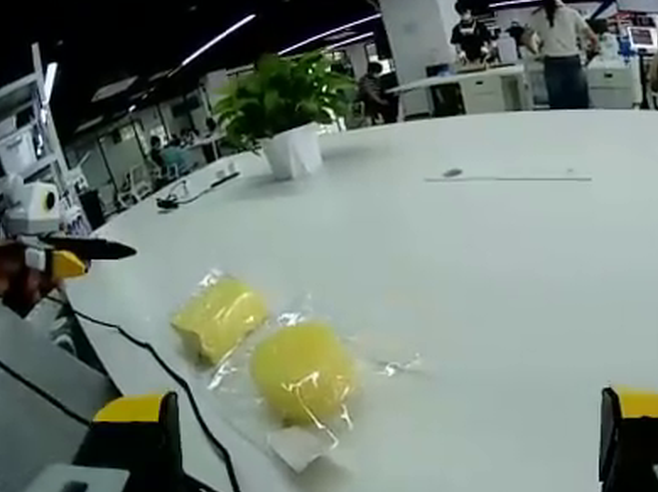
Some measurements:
Given the point at (444, 228) and the point at (204, 95), return the one closer to the camera.
(A) the point at (204, 95)
(B) the point at (444, 228)
Answer:
B
Tell me how far into the scene the point at (208, 433) sits, measured from the camera.
(A) 46.1 cm
(B) 26.1 cm
Answer:
B
Determine whether the point at (291, 63) is located at a distance greater than 30 cm from the camera.
(A) Yes
(B) No
Answer:
A
